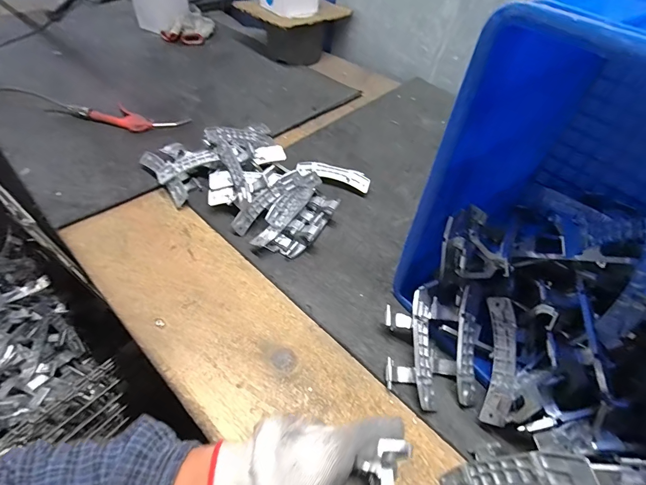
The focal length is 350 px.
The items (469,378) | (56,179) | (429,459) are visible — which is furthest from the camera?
(56,179)

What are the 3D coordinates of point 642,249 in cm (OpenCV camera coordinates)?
(36.5, 0.8, 40.1)

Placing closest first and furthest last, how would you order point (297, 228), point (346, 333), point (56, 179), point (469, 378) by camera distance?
point (469, 378)
point (346, 333)
point (297, 228)
point (56, 179)

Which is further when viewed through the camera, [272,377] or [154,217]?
[154,217]

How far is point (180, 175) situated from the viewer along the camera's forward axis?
67.1 centimetres

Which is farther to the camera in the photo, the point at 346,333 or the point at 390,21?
the point at 390,21

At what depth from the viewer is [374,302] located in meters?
0.556

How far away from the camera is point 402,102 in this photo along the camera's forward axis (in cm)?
97.2

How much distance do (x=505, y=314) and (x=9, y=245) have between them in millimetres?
1438

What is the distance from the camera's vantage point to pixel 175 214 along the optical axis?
2.148 ft

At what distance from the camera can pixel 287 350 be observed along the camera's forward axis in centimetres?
49.0

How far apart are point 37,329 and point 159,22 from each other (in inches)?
41.20

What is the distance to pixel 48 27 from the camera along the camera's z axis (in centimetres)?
113.3

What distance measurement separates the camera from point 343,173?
71.7cm

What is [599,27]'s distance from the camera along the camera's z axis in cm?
22.5

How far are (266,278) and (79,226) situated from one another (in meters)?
0.349

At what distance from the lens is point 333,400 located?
0.452 m

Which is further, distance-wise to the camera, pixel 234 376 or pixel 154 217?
pixel 154 217

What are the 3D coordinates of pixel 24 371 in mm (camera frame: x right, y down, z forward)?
(-656, 284, 771)

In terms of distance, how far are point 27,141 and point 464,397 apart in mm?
962

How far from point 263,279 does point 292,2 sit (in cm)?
87.9

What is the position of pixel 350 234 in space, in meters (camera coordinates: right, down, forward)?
(0.051, -0.014, 0.652)

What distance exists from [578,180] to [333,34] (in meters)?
0.951
